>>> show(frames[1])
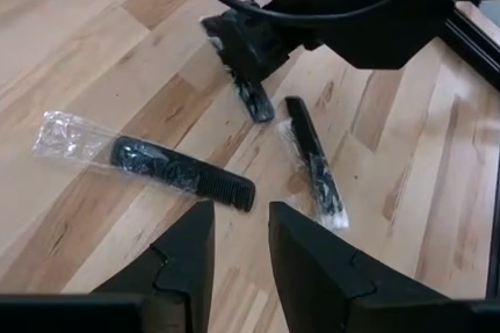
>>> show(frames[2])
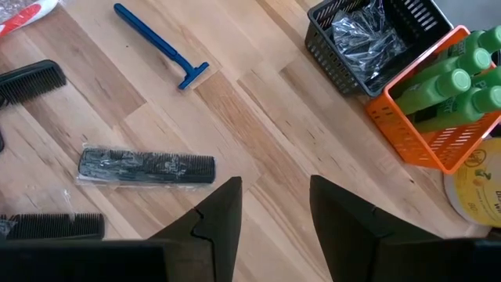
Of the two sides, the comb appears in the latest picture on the left.
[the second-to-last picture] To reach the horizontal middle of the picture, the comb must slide right.
